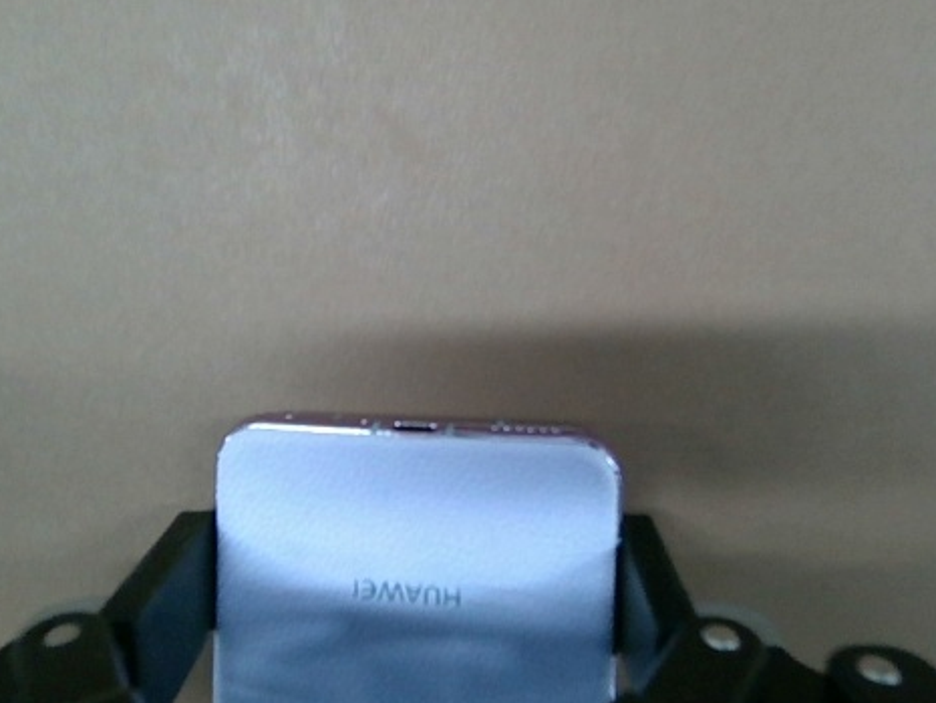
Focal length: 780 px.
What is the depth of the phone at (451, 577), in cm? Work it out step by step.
True size ≈ 7.0 cm
Edges: (217, 576), (614, 579)
Size in pixels = √((614 - 217)² + (579 - 576)²) = 397 px
Depth = focal length × true size / size in pixels = 780 × 7.0 / 397 = 13.8 cm
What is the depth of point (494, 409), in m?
0.155
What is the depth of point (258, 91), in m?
0.157
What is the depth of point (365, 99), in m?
0.156
